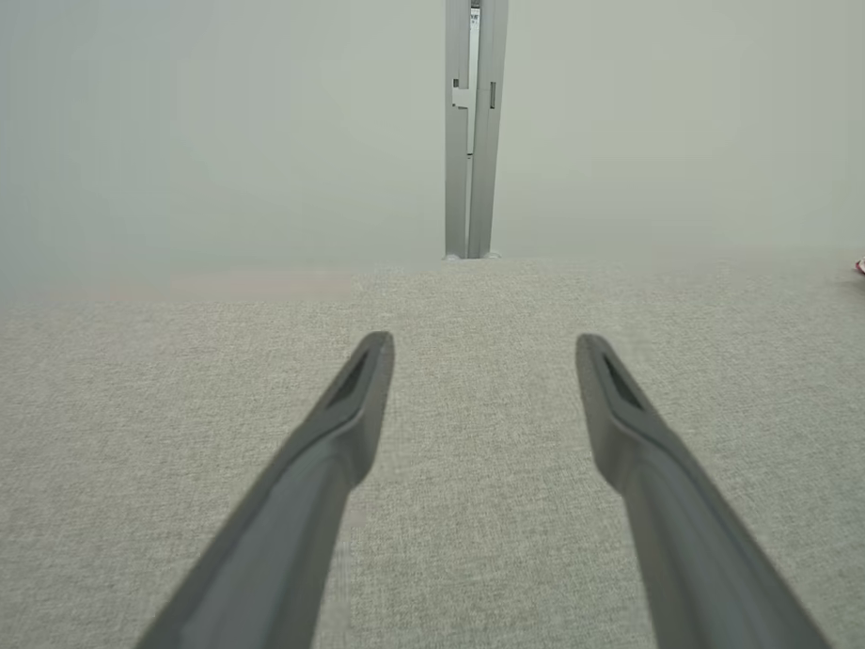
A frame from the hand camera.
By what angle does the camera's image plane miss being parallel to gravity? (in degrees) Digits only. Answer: 35
